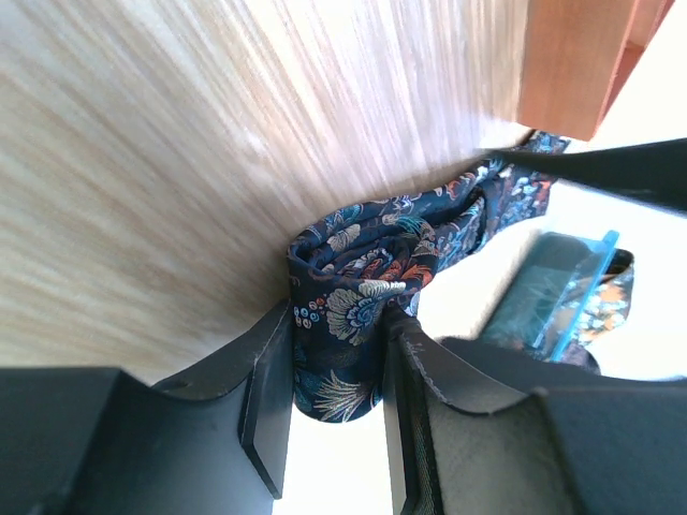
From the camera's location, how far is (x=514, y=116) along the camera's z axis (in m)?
0.272

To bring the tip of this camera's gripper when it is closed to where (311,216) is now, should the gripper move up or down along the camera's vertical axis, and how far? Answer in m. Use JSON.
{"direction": "up", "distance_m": 0.032}

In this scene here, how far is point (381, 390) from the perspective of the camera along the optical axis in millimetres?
136

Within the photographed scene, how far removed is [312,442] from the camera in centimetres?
22.4

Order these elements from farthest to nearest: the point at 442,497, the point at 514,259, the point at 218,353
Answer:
1. the point at 514,259
2. the point at 218,353
3. the point at 442,497

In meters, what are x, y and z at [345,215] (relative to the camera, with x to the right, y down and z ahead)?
(0.000, -0.015, 0.151)

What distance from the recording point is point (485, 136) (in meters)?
0.243

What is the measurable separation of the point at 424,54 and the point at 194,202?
10.6 centimetres

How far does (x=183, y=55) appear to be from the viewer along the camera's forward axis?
8.5 cm

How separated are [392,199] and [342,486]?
9.34 inches

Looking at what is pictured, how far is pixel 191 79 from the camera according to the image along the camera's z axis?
0.289 feet

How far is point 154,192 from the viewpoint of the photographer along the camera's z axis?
9.2 centimetres

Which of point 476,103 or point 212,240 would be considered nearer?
point 212,240

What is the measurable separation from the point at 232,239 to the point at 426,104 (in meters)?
0.103

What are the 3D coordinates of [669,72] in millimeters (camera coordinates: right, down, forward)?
(424, -242, 545)

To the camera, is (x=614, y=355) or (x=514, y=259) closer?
(x=514, y=259)

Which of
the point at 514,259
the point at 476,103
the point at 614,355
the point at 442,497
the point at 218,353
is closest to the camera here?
the point at 442,497

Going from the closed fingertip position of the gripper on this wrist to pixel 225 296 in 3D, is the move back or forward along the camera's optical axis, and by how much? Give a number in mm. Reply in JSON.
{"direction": "back", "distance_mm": 25}

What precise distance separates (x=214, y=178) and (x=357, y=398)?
7.6 centimetres

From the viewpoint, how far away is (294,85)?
0.367 feet

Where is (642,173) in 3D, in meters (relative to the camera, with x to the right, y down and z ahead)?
(0.081, -0.023, 0.113)

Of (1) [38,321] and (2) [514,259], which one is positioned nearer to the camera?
(1) [38,321]

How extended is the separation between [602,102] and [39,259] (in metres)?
0.267

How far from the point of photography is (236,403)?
65mm

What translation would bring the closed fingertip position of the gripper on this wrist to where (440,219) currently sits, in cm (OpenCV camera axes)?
(5.1, -3.7, 6.2)

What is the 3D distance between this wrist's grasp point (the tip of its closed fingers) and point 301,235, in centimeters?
3.0

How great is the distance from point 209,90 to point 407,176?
10.9 centimetres
